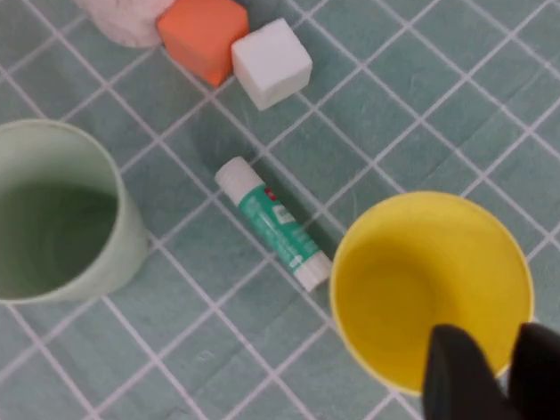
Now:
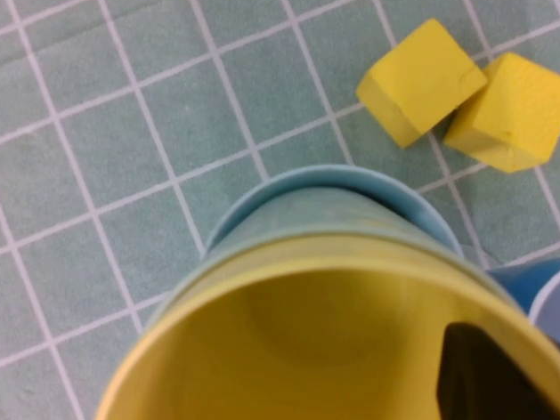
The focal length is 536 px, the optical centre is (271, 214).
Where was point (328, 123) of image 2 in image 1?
out of view
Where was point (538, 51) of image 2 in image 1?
out of view
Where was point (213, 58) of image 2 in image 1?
out of view
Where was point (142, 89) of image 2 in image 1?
out of view
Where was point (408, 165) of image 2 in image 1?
out of view
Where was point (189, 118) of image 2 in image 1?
out of view
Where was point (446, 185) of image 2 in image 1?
out of view
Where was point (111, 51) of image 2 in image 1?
out of view
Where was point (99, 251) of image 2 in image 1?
out of view
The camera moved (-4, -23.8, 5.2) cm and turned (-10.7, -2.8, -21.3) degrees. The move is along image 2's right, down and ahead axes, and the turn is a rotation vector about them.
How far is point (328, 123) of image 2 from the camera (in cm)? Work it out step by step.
Same point in image 1: out of view, so can't triangulate
Depth ≈ 26.8 cm
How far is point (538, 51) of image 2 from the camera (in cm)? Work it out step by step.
Same point in image 1: out of view, so can't triangulate
Depth ≈ 27.1 cm
